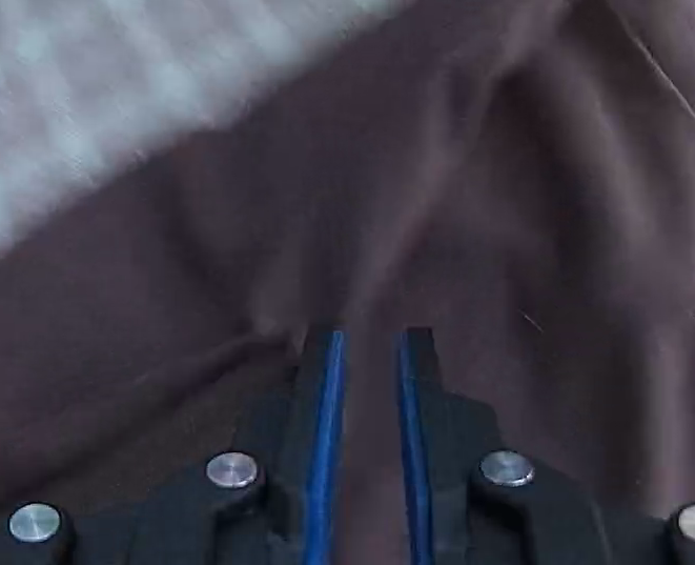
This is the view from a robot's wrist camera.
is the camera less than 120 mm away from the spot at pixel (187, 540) yes
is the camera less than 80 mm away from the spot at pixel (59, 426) no
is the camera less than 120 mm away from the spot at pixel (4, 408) no
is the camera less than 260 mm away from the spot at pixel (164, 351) yes
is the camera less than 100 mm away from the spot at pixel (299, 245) no
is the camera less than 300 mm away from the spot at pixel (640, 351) yes
